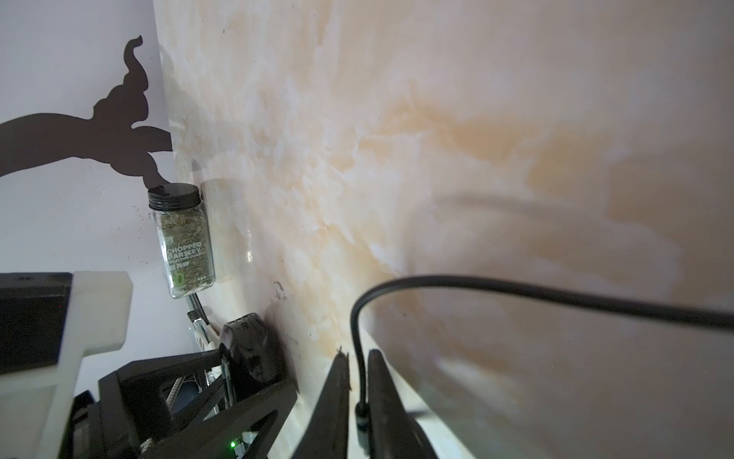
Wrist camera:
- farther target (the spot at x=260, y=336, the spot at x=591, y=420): spot at x=260, y=336
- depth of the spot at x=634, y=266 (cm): 4.6
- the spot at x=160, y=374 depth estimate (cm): 16.7
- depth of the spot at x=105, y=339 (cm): 11.3
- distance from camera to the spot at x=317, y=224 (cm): 11.9
